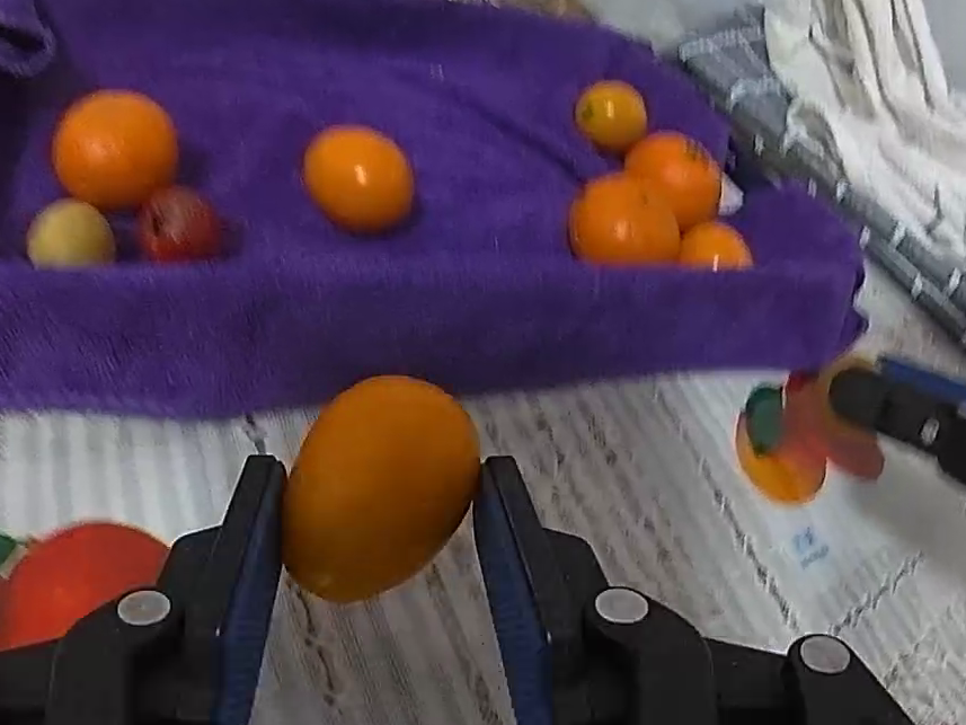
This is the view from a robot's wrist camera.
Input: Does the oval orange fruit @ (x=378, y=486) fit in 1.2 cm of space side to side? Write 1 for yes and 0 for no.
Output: 0
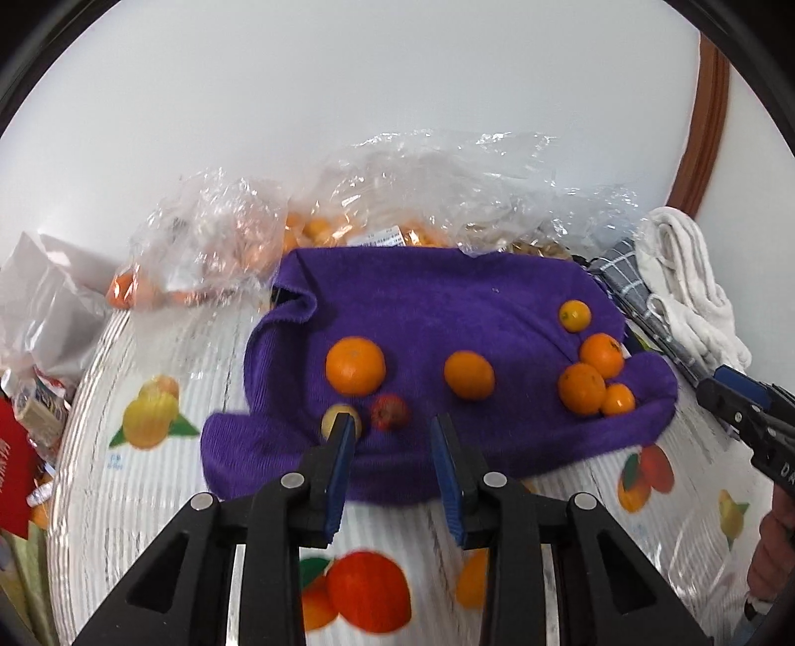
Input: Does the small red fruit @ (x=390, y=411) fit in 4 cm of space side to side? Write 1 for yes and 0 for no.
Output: 1
